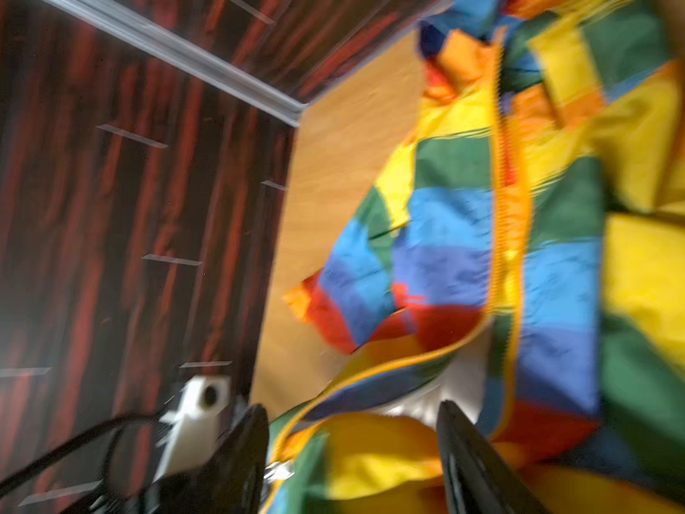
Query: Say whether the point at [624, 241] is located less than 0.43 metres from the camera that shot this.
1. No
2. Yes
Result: 2.
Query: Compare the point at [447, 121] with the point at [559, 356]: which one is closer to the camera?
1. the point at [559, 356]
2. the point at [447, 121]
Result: 1.
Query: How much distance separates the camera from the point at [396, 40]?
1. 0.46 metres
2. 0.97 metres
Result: 1.
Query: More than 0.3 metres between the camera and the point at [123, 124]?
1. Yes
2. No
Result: 1.
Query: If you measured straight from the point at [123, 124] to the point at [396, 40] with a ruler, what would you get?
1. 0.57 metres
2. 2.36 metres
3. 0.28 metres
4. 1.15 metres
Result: 1.
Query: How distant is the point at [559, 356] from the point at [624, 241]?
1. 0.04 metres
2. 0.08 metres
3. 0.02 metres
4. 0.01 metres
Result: 2.
